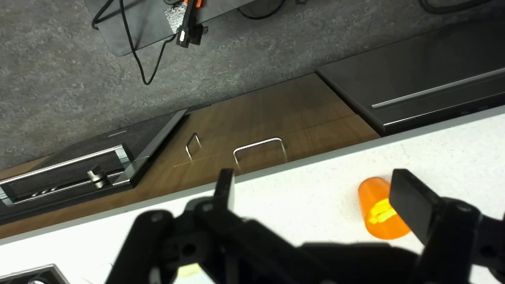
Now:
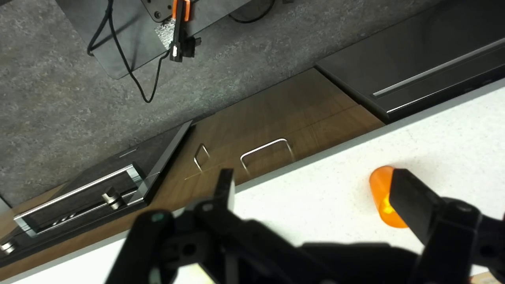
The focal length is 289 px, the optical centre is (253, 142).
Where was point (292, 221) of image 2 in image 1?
[277, 220]
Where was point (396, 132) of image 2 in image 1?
[390, 145]
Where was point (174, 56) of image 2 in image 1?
[181, 40]
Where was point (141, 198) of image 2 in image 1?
[127, 180]
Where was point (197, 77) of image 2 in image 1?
[197, 66]
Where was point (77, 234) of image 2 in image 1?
[56, 208]
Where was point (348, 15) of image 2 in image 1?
[355, 25]
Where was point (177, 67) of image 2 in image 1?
[178, 54]
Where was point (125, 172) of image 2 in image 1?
[113, 152]
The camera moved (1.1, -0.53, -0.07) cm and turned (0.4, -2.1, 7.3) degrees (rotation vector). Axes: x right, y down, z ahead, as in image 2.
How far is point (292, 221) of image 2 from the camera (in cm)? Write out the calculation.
In image 1: (277, 220)
Lens distortion: small
Without the rotation = (277, 220) rotated by (-0.4, 2.1, -7.3) degrees = (298, 218)
Disparity in x = 298 - 292 = 6 px, too small to triangulate
Estimated depth ≈ 52.7 cm
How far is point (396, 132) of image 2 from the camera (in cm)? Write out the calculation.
In image 1: (390, 145)
Lens distortion: small
Without the rotation = (390, 145) rotated by (-0.4, 2.1, -7.3) degrees = (403, 129)
Disparity in x = 403 - 396 = 7 px, too small to triangulate
Estimated depth ≈ 45.3 cm
